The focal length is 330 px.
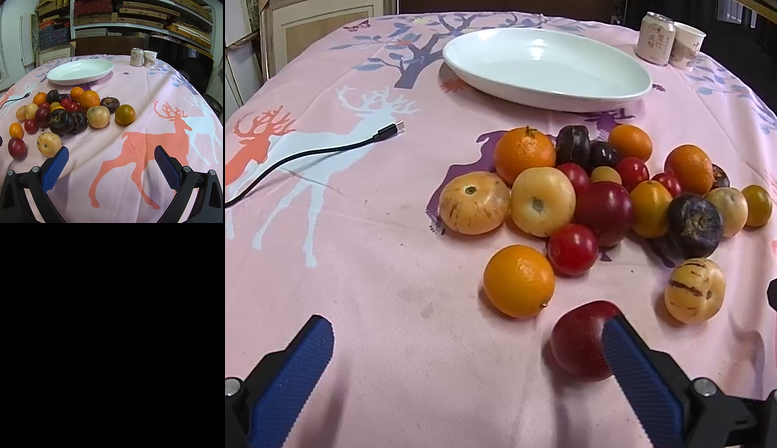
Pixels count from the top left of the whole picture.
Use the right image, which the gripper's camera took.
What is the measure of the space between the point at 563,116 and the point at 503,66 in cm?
13.0

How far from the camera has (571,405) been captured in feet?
0.459

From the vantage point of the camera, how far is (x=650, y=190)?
0.663 ft

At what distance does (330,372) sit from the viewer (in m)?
0.137

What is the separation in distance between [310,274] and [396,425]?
0.348ft

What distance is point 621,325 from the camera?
103 millimetres

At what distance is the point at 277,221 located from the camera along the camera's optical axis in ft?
0.645

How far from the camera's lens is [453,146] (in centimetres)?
26.9

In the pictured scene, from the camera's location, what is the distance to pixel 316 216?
0.203m

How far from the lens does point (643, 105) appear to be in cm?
35.9

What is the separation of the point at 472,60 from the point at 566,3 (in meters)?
0.959

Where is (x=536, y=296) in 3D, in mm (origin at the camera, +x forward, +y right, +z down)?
(156, 18, 35)

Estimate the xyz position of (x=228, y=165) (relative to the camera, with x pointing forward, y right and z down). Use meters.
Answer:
(0.227, -0.258, -0.059)

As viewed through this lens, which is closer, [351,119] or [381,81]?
[351,119]

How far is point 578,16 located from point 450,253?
1.246m

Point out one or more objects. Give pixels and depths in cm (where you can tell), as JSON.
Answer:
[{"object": "red plum", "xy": [580, 340], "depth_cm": 13.3}, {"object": "paper cup", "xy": [687, 46], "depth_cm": 46.4}, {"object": "empty white oval plate", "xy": [545, 69], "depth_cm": 39.0}, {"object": "drink can", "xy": [657, 38], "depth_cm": 45.7}, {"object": "black USB cable", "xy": [254, 184]}]

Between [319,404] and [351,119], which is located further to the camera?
[351,119]

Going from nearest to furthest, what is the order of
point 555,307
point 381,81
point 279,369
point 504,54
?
point 279,369
point 555,307
point 381,81
point 504,54
